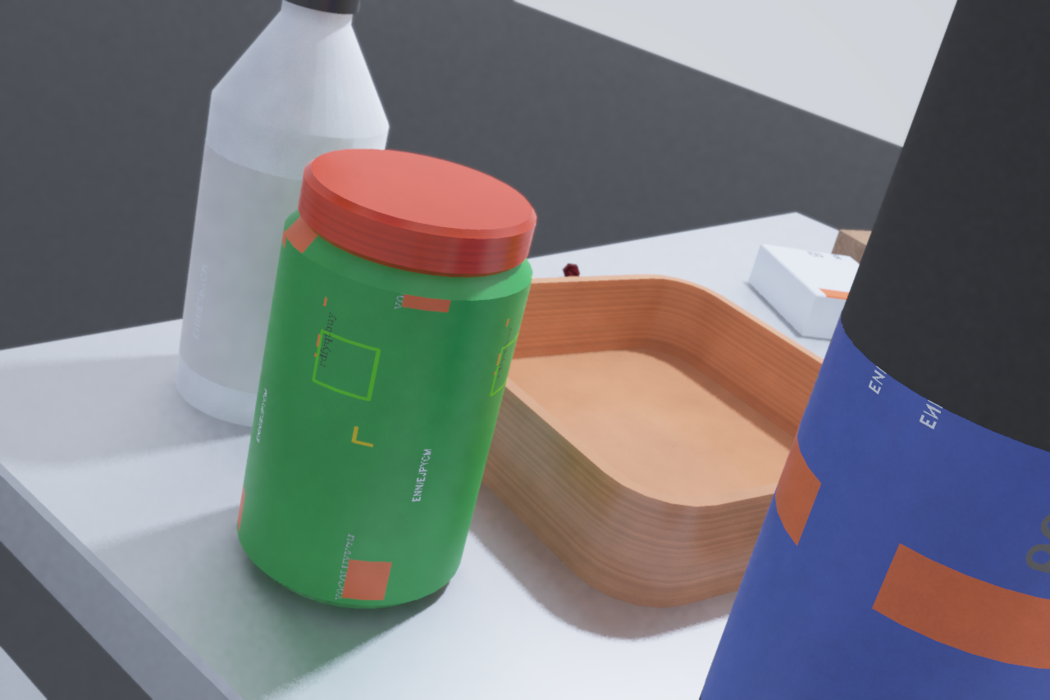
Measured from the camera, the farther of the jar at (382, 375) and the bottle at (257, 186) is the bottle.
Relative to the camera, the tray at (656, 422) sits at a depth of 565 mm.
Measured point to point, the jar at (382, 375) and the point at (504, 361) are 43 mm apart.
